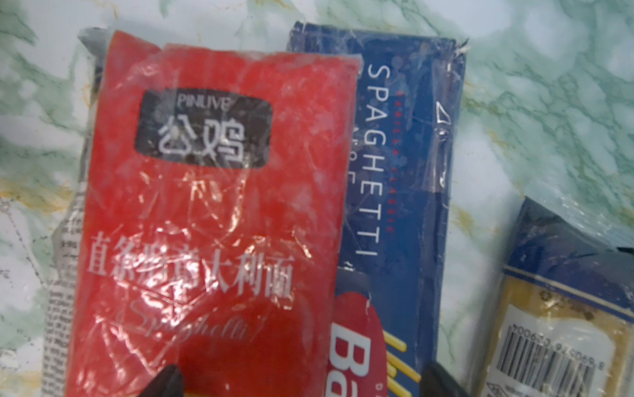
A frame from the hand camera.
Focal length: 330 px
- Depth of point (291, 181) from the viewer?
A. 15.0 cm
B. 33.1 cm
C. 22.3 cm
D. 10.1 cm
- D.
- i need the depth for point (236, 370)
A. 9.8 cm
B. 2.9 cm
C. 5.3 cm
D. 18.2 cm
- A.
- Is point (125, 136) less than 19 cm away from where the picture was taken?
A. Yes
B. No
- A.
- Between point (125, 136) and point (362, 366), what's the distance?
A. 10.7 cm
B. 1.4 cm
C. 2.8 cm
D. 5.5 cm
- A.
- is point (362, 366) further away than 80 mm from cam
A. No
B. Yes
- B.
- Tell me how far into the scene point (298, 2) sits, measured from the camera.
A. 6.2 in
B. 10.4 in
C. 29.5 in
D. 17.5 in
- A.
